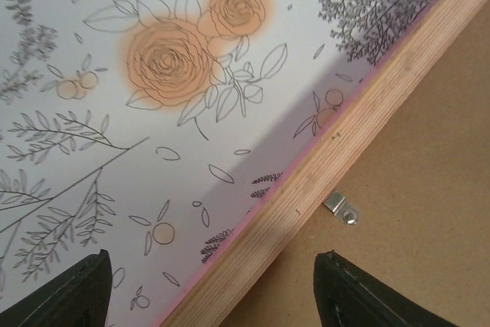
How far must the arm move sideways so the gripper is aligned with the small metal clip located at (340, 208)? Round it. Tell me briefly. 5 cm right or so.
Along the approach axis only, how far from the fingertips to the small metal clip located at (340, 208)? Round it. Tell me briefly. It's 3 cm.
